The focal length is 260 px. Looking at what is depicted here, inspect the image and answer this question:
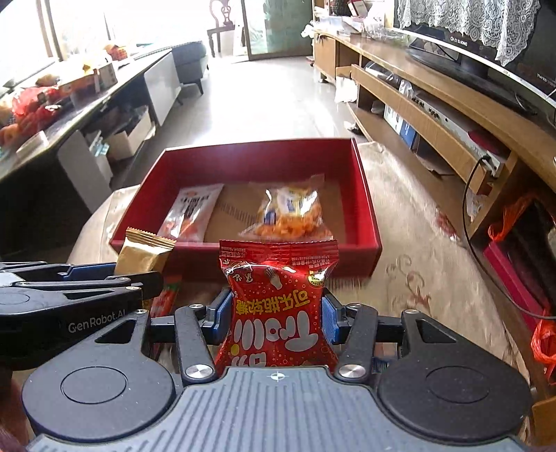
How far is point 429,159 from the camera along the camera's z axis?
2.096ft

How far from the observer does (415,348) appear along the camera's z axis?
0.06 metres

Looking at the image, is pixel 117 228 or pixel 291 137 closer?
pixel 117 228

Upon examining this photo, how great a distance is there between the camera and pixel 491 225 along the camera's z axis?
38.5 cm

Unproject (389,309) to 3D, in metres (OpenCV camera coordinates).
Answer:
(0.115, 0.077, 0.243)

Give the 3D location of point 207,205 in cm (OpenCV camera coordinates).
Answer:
(-9.3, -4.0, 33.5)

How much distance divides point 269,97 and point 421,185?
125.9 cm

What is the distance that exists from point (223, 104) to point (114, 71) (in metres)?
0.76

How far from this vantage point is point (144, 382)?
0.154ft

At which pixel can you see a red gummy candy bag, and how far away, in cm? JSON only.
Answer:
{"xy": [278, 306], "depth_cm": 12.7}

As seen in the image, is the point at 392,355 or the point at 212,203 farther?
the point at 212,203

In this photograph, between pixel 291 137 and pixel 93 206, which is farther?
pixel 291 137

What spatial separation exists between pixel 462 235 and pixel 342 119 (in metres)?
0.84

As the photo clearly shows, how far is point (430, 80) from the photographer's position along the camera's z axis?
42.4cm

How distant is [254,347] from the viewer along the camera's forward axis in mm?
118

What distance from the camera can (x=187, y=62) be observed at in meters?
1.29

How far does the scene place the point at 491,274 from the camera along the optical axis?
1.273ft

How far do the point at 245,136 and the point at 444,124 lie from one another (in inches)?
31.48
